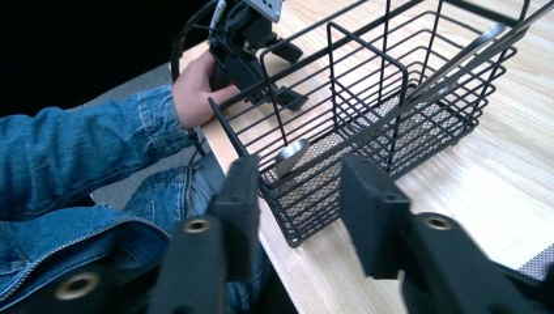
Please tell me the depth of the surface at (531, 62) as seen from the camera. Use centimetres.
32.2 cm

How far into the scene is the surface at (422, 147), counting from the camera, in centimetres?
27.4 cm

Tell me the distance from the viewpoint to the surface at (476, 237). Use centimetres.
23.5 cm

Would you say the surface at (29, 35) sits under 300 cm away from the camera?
Yes

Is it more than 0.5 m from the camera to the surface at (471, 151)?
No

